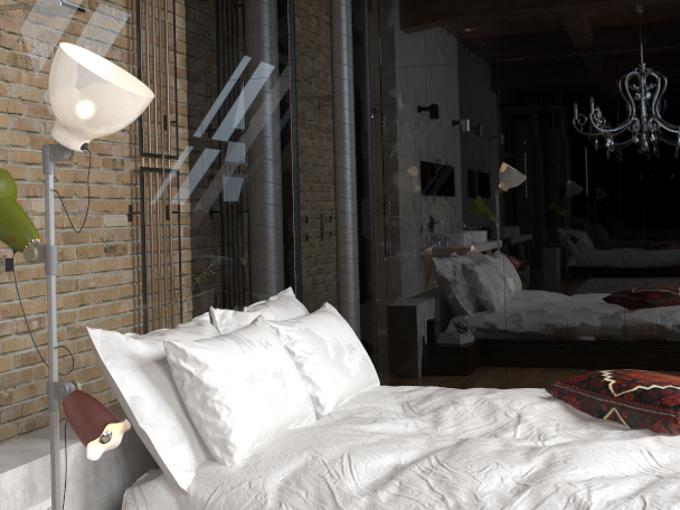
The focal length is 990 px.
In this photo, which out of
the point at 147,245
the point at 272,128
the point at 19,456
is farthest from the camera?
the point at 272,128

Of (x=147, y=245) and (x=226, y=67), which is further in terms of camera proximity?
(x=226, y=67)

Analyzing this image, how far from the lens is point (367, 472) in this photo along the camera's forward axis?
2.91 m

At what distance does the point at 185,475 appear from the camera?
2890 mm

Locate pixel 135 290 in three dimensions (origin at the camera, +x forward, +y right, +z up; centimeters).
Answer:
(362, -74, -13)

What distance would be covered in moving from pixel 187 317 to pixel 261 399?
99cm

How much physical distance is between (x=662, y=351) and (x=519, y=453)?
9.10 feet

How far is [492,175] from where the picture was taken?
18.8 ft

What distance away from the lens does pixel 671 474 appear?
2774mm

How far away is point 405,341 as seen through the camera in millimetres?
5945

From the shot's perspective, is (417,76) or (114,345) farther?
(417,76)

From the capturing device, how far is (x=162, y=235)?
12.5 feet

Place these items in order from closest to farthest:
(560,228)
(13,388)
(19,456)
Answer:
(19,456)
(13,388)
(560,228)

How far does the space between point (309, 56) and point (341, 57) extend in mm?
385

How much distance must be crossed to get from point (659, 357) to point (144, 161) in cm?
321

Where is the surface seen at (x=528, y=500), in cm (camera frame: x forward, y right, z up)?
(265, 49, -64)

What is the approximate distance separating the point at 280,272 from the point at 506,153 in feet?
5.25

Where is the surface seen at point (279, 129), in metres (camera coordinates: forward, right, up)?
(4.99, -0.31, 0.64)

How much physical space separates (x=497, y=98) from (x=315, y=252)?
1.43 meters

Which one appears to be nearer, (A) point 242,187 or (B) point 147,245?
(B) point 147,245

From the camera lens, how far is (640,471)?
287cm

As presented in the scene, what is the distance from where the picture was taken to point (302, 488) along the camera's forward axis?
282 cm

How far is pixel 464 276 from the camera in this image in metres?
5.82
